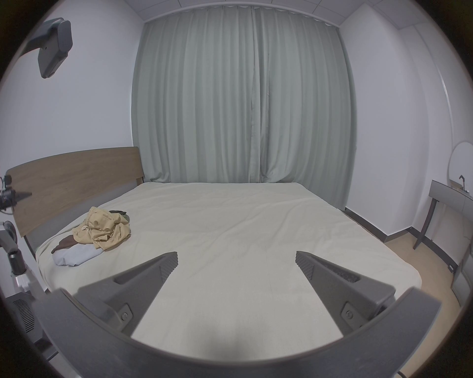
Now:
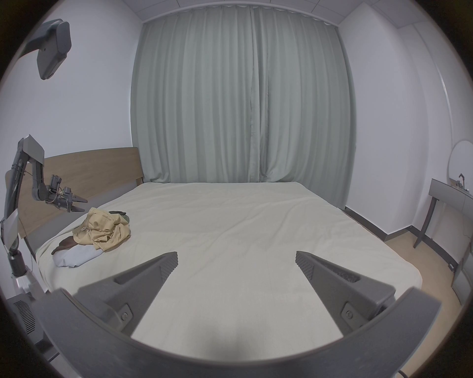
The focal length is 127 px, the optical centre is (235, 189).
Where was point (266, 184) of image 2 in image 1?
[266, 185]
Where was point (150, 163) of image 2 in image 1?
[151, 162]
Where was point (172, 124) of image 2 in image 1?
[173, 124]
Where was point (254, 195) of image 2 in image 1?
[254, 195]
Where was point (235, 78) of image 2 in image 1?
[236, 79]
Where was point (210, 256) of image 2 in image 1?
[210, 256]
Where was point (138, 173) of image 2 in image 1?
[138, 173]
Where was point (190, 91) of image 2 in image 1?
[191, 92]
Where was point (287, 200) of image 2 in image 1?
[287, 200]
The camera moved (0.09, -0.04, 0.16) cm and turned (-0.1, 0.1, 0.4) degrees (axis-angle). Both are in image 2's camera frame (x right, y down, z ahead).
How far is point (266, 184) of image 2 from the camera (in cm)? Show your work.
In image 1: (266, 185)
Lens distortion: small
Corrected for the turn = (266, 185) rotated by (0.1, -0.1, -0.4) degrees = (266, 185)
Shift in y = 185 - 184 = 1 px, too small to triangulate
Depth by eye ~ 136.7 cm
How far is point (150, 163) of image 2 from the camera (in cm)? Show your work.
In image 1: (151, 162)
Lens distortion: too large to triangulate
Depth by eye ~ 137.9 cm
